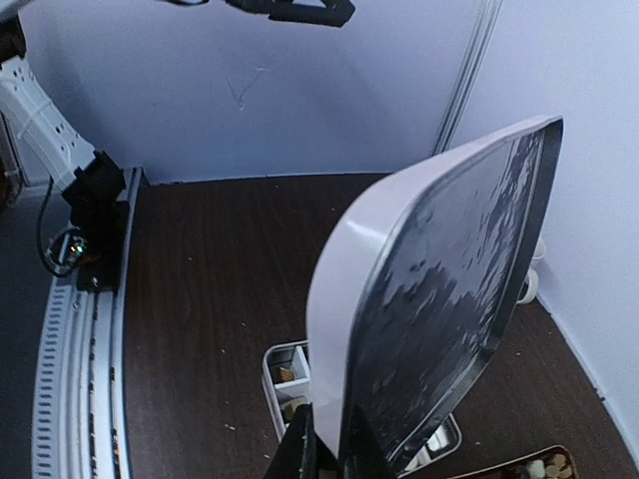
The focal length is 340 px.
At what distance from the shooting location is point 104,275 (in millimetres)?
427

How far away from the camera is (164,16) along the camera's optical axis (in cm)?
45.2

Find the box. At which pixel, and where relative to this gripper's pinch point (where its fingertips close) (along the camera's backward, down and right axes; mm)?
(285, 371), offset (-281, 103, -47)

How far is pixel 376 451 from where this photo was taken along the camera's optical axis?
6.6cm

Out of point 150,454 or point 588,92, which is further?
point 588,92

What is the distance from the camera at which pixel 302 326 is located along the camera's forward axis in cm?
45.1

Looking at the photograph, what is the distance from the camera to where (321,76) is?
633mm

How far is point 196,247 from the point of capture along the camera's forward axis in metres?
0.515

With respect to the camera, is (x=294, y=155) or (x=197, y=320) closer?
(x=197, y=320)

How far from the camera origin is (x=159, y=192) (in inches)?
23.45

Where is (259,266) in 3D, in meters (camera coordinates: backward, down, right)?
(-0.512, 0.046, -0.100)

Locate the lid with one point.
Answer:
[439,299]

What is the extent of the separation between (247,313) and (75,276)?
11.01 inches

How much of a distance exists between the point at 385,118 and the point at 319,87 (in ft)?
0.622

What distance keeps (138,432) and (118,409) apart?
0.038 meters

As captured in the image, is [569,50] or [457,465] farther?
[569,50]

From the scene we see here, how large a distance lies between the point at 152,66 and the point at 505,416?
31.80 inches

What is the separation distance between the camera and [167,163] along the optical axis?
2.129ft

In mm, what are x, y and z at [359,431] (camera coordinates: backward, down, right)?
(-74, 48, 9)
